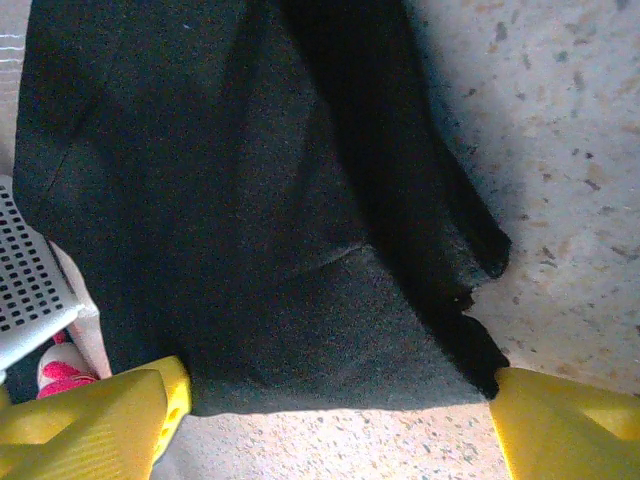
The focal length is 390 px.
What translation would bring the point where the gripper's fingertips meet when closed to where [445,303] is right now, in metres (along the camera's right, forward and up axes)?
(0.029, 0.003, 0.020)

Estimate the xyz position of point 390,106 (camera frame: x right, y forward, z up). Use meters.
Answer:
(0.015, 0.088, 0.031)

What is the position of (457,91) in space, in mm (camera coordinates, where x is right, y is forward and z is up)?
(30, 85, 33)

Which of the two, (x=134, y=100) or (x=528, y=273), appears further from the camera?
(x=134, y=100)

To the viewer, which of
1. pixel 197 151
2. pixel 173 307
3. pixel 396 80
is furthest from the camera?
pixel 173 307

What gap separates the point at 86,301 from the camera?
1.515 ft

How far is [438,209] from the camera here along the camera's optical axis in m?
0.087

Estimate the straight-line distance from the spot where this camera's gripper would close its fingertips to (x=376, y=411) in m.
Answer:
0.062

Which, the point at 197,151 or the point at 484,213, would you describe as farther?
the point at 197,151

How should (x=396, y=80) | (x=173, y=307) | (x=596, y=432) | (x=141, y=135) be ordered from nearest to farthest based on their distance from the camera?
(x=596, y=432) → (x=396, y=80) → (x=141, y=135) → (x=173, y=307)

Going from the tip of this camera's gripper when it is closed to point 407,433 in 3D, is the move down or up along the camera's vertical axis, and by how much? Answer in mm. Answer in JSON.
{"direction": "down", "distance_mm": 32}

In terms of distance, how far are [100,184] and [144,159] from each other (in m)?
0.062

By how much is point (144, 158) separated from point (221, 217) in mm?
56

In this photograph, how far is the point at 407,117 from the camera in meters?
0.086

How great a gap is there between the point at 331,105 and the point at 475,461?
11.2 cm

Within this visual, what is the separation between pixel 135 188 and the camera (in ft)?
0.641

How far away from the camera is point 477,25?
0.254 ft

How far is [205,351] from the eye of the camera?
19.1cm

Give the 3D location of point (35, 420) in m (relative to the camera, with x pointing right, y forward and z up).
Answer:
(-0.053, 0.071, -0.032)

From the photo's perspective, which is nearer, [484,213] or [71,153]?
[484,213]

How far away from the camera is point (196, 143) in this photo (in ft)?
0.480

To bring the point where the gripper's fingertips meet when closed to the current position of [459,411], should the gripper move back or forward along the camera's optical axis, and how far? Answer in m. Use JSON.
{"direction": "forward", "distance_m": 0.023}

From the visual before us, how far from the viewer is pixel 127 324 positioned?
0.881ft

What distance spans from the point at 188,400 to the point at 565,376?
191mm

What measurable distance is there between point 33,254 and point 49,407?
48.6 centimetres

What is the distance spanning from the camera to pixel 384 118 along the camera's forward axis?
89 millimetres

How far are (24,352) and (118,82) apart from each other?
416 millimetres
